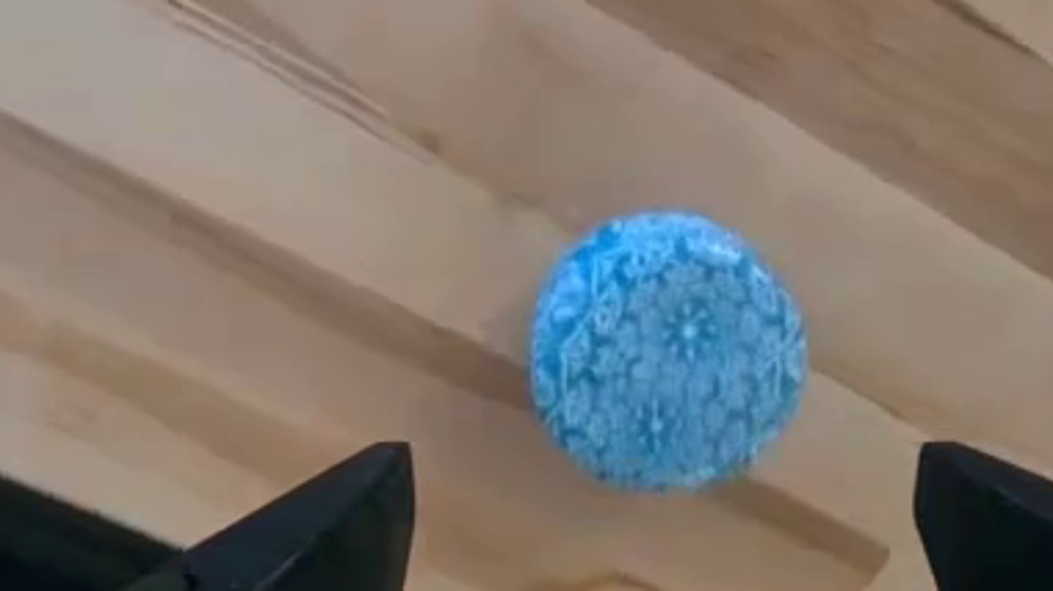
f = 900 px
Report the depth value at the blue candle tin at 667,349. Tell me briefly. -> From the lens, the blue candle tin at 667,349 is about 201 mm away.
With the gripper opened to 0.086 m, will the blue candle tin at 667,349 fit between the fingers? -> Yes.
